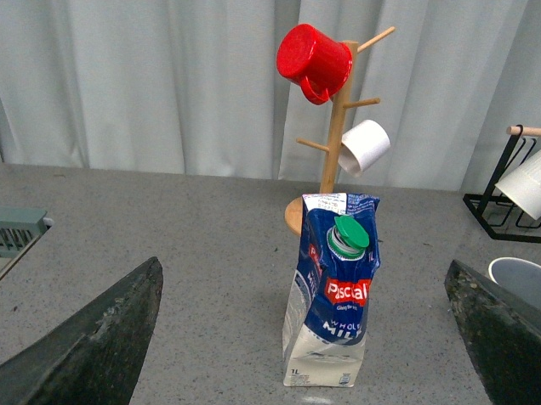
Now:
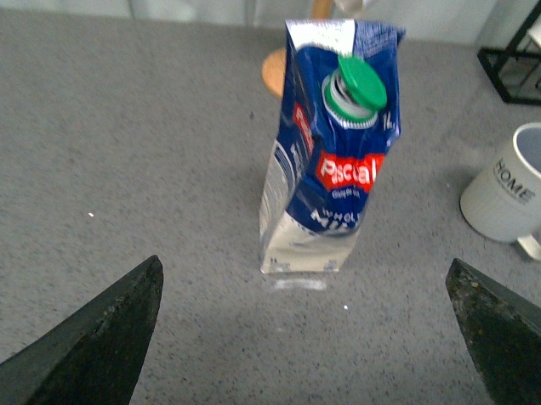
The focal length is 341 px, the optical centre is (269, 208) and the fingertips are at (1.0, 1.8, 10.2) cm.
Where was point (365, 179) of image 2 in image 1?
[359, 297]
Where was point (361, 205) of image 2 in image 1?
[359, 316]
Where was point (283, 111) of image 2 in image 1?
[301, 248]
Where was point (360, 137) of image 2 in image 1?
[354, 267]
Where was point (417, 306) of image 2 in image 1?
out of view
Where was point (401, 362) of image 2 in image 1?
out of view
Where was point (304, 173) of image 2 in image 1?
[317, 293]
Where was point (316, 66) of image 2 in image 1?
[321, 221]
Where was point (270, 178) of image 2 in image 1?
[292, 300]
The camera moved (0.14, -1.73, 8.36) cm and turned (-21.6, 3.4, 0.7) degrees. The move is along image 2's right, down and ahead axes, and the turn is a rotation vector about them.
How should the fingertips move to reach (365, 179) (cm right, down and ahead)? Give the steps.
Match in image 1: (359, 297)
Lens distortion: small
With the camera's turn undone = (359, 297) rotated by (21.6, -3.4, -0.7) degrees = (336, 165)
Parallax in x = 336 − 365 = -29 px
Pixels from centre = 336 − 269 = 67 px
Depth = (focal length × move right − pixels from centre × move ahead) ÷ parallax = (341 × 0.14 − 67 × 8.36) ÷ (-29) = (47.74 − 560.12) ÷ (-29) = -512.38 ÷ (-29) = 17.7 cm
Right of the camera = (x − centre x) × depth ÷ focal length = (365 − 269) × 17.7 ÷ 341 = 5.0 cm
Down from the camera = (y − centre y) × depth ÷ focal length = (179 − 208) × 17.7 ÷ 341 = -1.5 cm
Offset = (right, down, depth) − fingertips = (5.0, -1.5, 17.7) − (1.0, 1.8, 10.2) = (4.0, -3.3, 7.5) cm
Between the fingers? no
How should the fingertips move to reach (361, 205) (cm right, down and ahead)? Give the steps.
Match in image 1: (359, 316)
Lens distortion: small
With the camera's turn undone = (359, 316) rotated by (21.6, -3.4, -0.7) degrees = (335, 183)
Parallax in x = 335 − 361 = -26 px
Pixels from centre = 335 − 269 = 66 px
Depth = (focal length × move right − pixels from centre × move ahead) ÷ parallax = (341 × 0.14 − 66 × 8.36) ÷ (-26) = (47.74 − 551.76) ÷ (-26) = -504.02 ÷ (-26) = 19.4 cm
Right of the camera = (x − centre x) × depth ÷ focal length = (361 − 269) × 19.4 ÷ 341 = 5.2 cm
Down from the camera = (y − centre y) × depth ÷ focal length = (205 − 208) × 19.4 ÷ 341 = -0.2 cm
Offset = (right, down, depth) − fingertips = (5.2, -0.2, 19.4) − (1.0, 1.8, 10.2) = (4.2, -2.0, 9.2) cm
Between the fingers? no
